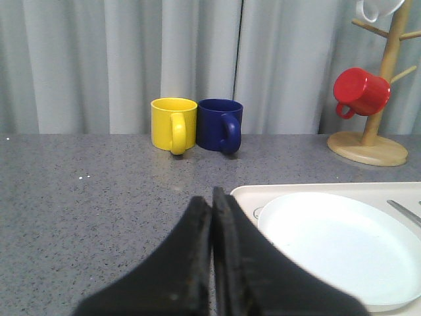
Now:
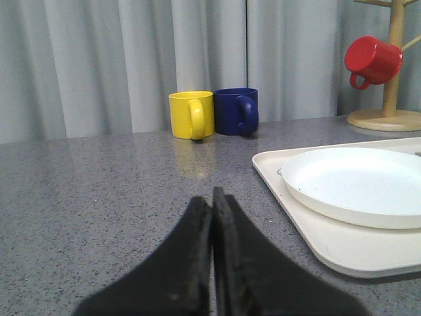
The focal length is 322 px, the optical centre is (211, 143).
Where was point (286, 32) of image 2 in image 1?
[279, 46]
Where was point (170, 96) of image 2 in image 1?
[153, 104]
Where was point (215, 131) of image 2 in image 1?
[196, 143]
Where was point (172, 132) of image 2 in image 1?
[151, 140]
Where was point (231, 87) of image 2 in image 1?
[216, 97]
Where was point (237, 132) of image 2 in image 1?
[217, 148]
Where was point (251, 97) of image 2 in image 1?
[236, 117]
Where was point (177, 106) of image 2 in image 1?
[159, 117]
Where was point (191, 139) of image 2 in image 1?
[170, 152]
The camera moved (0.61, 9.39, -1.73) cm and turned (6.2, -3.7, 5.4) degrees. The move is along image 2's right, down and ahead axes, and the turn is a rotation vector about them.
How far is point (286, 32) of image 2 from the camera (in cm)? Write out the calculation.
Match in image 1: (279, 46)
Lens distortion: small
With the camera's turn undone = (279, 46) rotated by (-6.2, 3.7, -5.4) degrees = (291, 75)
Shift in y = 75 - 32 = 43 px
Pixels from centre = 75 - 143 = -68 px
Depth = (focal length · move down - pixels from centre · move ahead) / shift = (322 · 9.39 - (-68) · (-1.73)) / 43 = (3023.58 - 117.64) / 43 = 2905.94 / 43 = 67.6 cm
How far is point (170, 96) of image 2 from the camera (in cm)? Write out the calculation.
Match in image 1: (153, 104)
Lens distortion: small
With the camera's turn undone = (153, 104) rotated by (-6.2, 3.7, -5.4) degrees = (173, 144)
Shift in y = 144 - 96 = 48 px
Pixels from centre = 144 - 143 = 1 px
Depth = (focal length · move down - pixels from centre · move ahead) / shift = (322 · 9.39 - 1 · (-1.73)) / 48 = (3023.58 - (-1.73)) / 48 = 3025.31 / 48 = 63.0 cm
